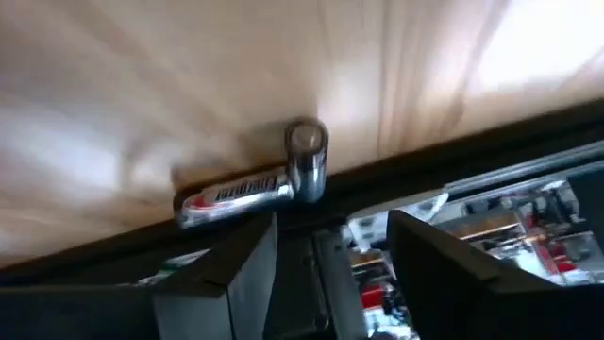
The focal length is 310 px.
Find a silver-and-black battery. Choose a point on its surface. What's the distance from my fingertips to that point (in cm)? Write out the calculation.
Where the fingertips would meet: pixel (335, 223), depth ≈ 10.9 cm
Silver-and-black battery: pixel (307, 136), depth ≈ 10.5 cm
Ahead = object depth - fingertip depth = 10.5 - 10.9 = -0.4 cm
Right of the fingertips ≈ -1.0 cm
Down from the fingertips ≈ -3.0 cm
Total distance = sqrt(ahead^2 + right^2 + down^2) = sqrt((-0.4)^2 + (-1.0)^2 + (-3.0)^2) = 3.2 cm
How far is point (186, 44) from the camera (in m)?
0.066
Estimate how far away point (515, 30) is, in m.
0.087
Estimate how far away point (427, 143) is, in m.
0.150
